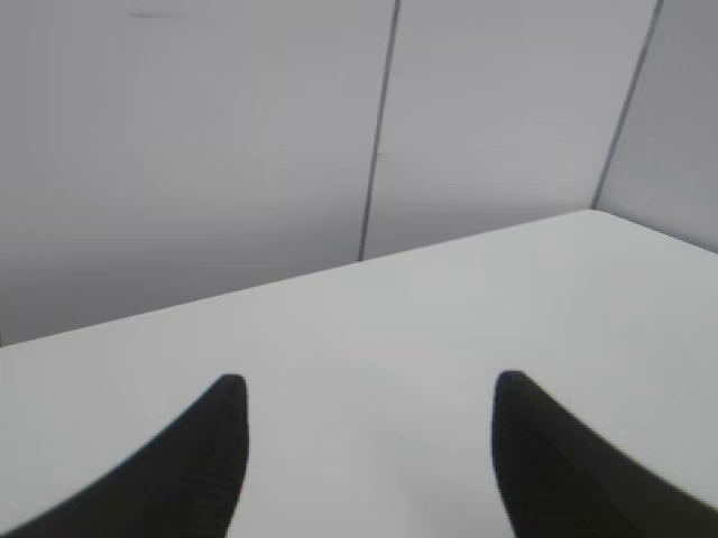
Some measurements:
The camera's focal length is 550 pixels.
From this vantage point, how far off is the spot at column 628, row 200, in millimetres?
734 millimetres

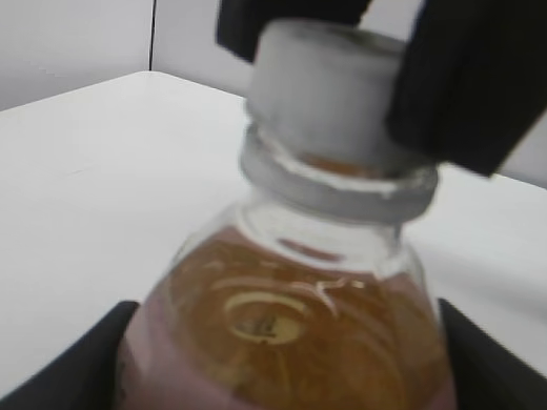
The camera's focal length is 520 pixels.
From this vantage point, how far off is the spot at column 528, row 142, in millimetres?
576 millimetres

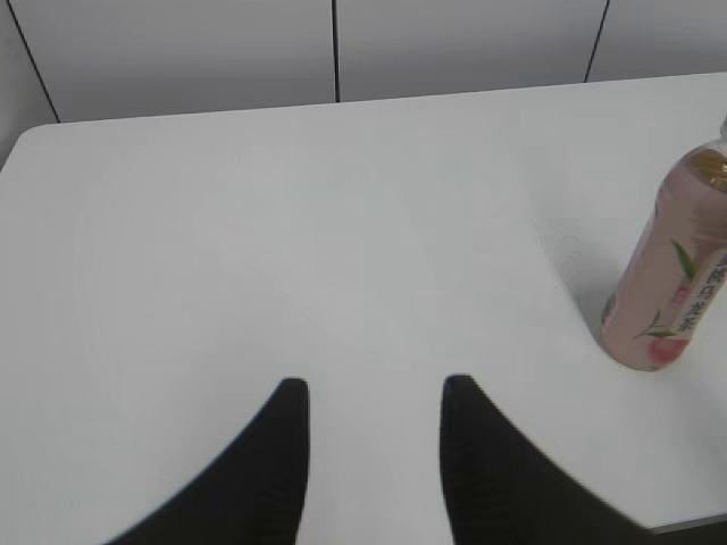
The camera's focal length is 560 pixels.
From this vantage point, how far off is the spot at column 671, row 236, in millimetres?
349 millimetres

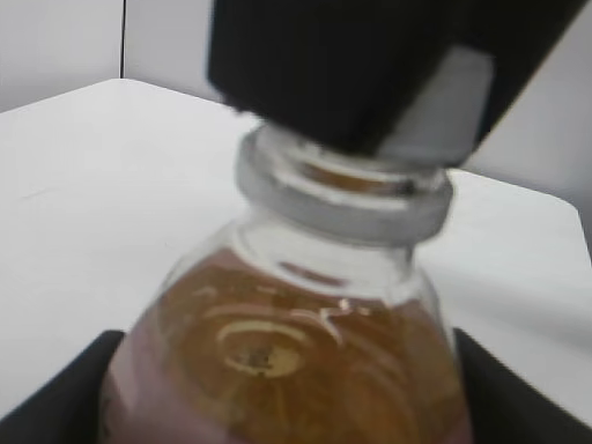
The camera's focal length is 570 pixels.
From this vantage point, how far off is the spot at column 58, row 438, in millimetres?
82 millimetres

